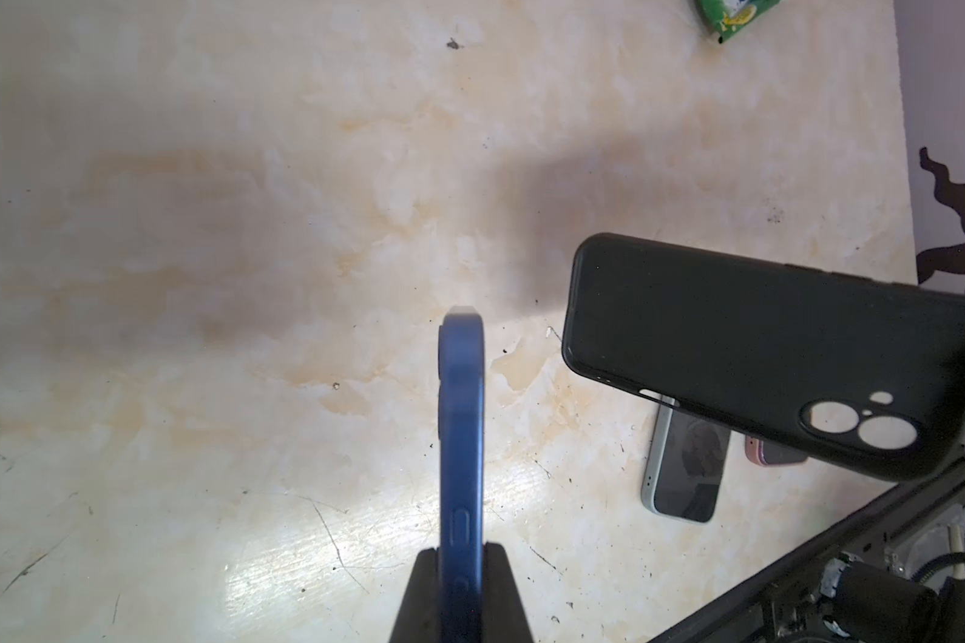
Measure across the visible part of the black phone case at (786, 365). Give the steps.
True size: about 7.4 cm
Edges: (770, 441), (807, 268)
Size in the image = sqrt((807 - 770)^2 + (441 - 268)^2) = 177 px
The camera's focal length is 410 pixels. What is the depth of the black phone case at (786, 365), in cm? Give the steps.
Distance from the camera = focal length * true size / size in the image = 410 * 7.4 / 177 = 17.1 cm
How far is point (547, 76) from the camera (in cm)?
28.0
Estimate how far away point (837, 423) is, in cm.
16.7
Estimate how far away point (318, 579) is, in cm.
22.0
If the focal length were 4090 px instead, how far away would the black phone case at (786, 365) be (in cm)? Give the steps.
Distance from the camera = focal length * true size / size in the image = 4090 * 7.4 / 177 = 171.0 cm
